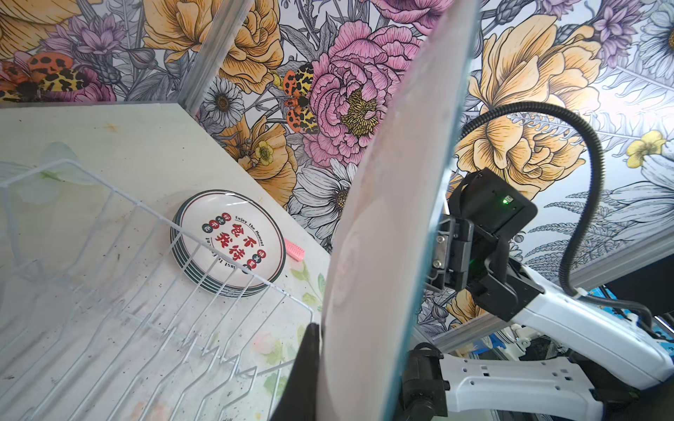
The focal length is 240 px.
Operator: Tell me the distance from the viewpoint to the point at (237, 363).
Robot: About 13.3 in.
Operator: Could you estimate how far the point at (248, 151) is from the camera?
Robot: About 27.1 in.
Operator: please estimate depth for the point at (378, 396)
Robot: Depth: 1.8 in.
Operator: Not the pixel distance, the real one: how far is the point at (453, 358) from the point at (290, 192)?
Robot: Estimated: 20.6 in.
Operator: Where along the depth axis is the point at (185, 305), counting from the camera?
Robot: 13.0 in, roughly.
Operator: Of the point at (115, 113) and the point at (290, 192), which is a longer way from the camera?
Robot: The point at (290, 192) sits farther back.
